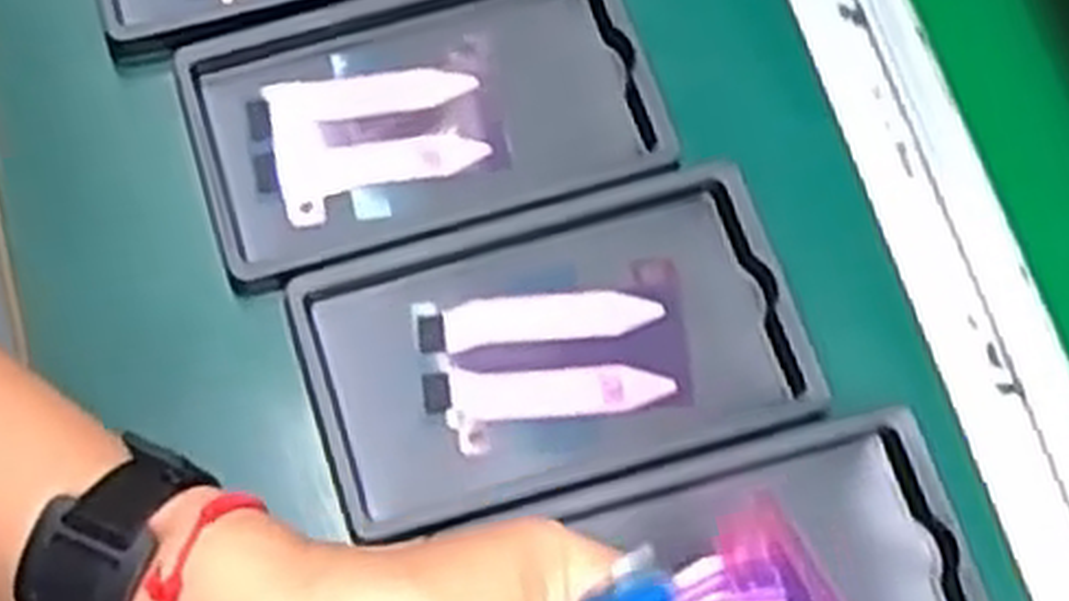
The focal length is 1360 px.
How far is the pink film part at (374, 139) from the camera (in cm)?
48.8
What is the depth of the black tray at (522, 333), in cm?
45.6
